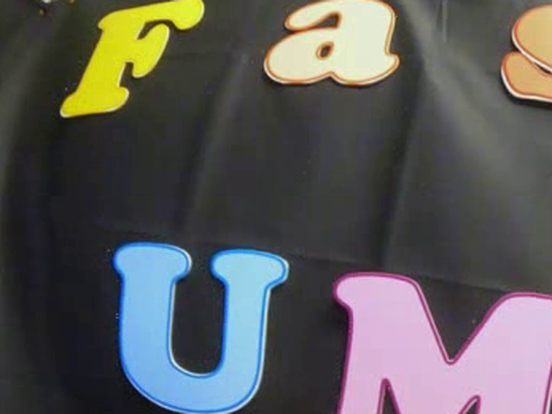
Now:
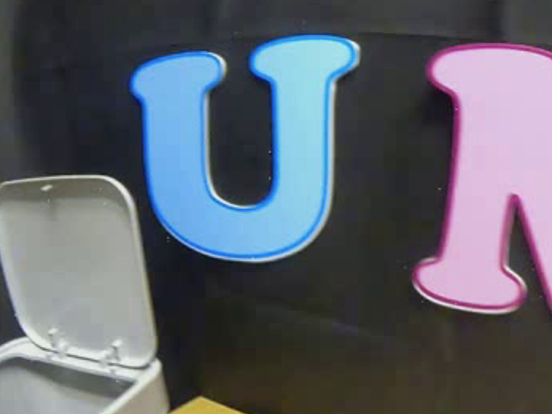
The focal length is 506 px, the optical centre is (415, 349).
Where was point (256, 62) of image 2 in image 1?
[215, 266]
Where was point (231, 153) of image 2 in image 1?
[189, 332]
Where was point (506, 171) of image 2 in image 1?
[381, 363]
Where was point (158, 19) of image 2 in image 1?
[141, 209]
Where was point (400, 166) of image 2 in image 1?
[311, 356]
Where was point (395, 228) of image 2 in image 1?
[306, 396]
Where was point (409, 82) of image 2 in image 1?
[321, 294]
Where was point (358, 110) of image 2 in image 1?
[285, 312]
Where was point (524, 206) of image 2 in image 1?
[392, 386]
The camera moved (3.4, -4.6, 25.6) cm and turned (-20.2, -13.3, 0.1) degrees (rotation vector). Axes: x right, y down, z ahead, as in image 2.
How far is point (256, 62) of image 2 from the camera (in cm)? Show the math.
Same point in image 1: (215, 266)
Lens distortion: too large to triangulate
Depth by eye ≈ 49.3 cm
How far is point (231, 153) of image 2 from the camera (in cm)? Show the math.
Same point in image 1: (189, 332)
Lens distortion: too large to triangulate
Depth by eye ≈ 55.6 cm
